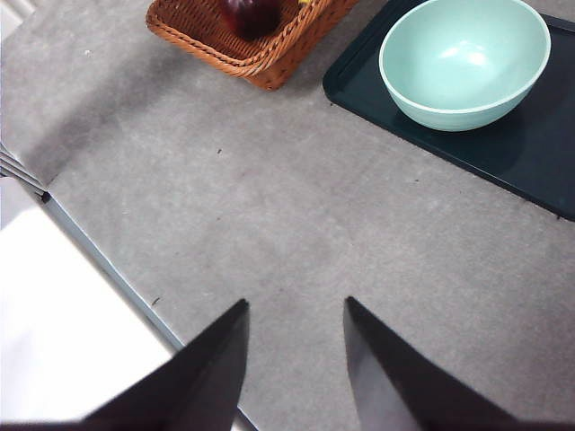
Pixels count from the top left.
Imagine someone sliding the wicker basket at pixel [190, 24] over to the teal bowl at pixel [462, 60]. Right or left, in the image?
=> right
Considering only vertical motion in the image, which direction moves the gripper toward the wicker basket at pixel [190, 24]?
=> up
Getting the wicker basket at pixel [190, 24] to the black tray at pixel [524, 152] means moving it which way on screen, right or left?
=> right
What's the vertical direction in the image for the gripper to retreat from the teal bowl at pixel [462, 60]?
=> down
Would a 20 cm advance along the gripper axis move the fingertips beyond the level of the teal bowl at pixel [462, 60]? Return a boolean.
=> false
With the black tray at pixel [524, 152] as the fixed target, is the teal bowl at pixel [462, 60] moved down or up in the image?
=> down
